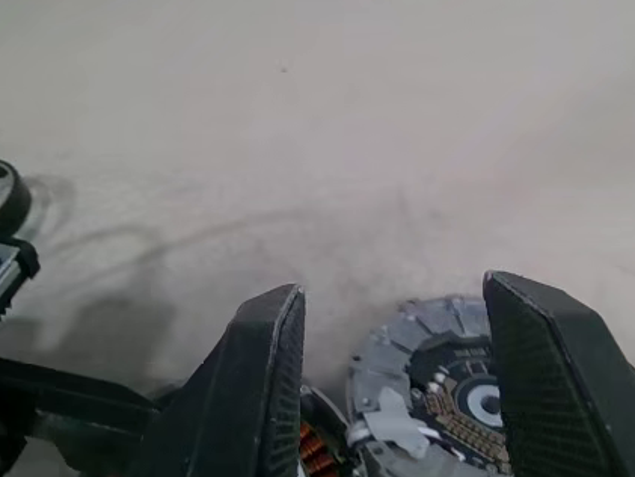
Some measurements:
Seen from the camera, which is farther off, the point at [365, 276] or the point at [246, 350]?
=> The point at [365, 276].
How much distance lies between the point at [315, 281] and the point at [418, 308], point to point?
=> Approximately 57 mm.
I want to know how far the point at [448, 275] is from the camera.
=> Approximately 238 mm.
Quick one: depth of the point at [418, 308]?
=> Approximately 207 mm.
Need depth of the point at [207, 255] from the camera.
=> Approximately 276 mm.
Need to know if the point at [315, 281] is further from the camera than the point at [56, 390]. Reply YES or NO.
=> YES.
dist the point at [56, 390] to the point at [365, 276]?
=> Approximately 133 mm.
